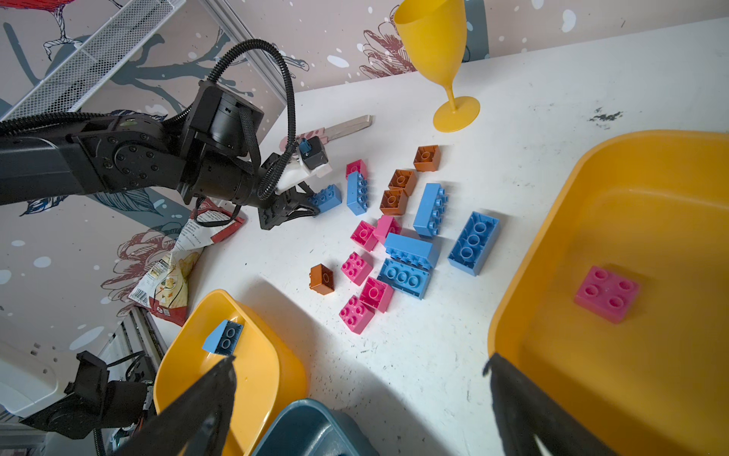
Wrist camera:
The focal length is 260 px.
Question: Sweeping across the image from its left edge, which of the brown-orange studded plastic brick at pixel column 426, row 162 or the pink brick at pixel column 606, row 295 would the gripper draw level with first?
A: the pink brick B: the brown-orange studded plastic brick
Answer: B

Question: Between the claim that the blue brick at pixel column 472, row 249 is further left than the pink brick at pixel column 606, row 295 and the claim that the pink brick at pixel column 606, row 295 is further left than the blue brick at pixel column 472, row 249, which is correct, the second claim or the first claim?
A: the first claim B: the second claim
Answer: A

Question: Suppose the picture is rotated 360 degrees. Which side of the gripper would the brown-orange studded plastic brick at pixel column 426, row 162 then be on, left or right?
A: right B: left
Answer: A

